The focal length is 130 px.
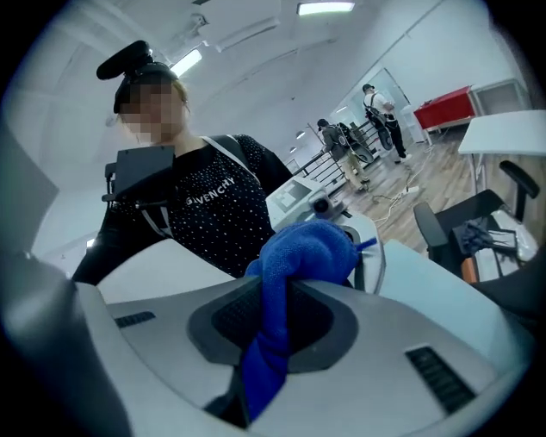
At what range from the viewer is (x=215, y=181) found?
28.9cm

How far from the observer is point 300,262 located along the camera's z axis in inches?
3.82

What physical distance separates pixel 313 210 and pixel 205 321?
0.15m

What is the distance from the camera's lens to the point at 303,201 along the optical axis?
16.6cm

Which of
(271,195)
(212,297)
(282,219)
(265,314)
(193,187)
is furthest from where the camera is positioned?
(193,187)

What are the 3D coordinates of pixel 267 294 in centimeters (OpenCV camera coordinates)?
(-0.4, 5.9, 9.4)

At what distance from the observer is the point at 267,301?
0.09 meters

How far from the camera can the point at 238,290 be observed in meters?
0.08

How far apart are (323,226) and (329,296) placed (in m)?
0.05

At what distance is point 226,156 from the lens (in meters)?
0.31

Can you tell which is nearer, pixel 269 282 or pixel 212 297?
pixel 212 297

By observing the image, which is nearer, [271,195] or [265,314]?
[265,314]

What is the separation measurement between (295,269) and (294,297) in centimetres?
2.2

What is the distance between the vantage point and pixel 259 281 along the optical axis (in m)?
0.10

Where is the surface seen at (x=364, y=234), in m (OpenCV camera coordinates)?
(0.091, 0.016, 0.114)

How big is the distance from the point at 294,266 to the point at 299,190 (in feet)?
0.40

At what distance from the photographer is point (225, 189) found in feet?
0.95
